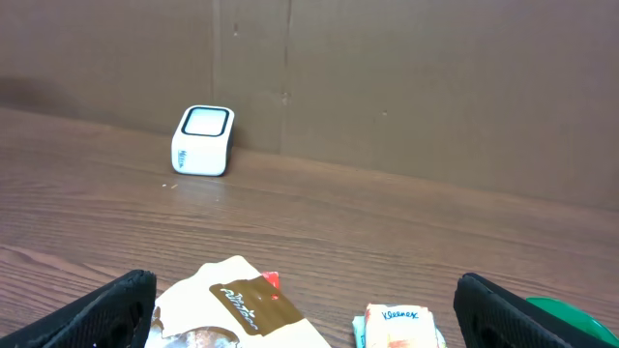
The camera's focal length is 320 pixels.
Query: In the wrist-mounted camera's frame, is an up or a down shift needed to point at the tan packet? Return JSON.
Result: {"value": "down"}
Query: Operator question: is the tan packet on the right of the gripper? Return JSON.
Result: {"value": false}
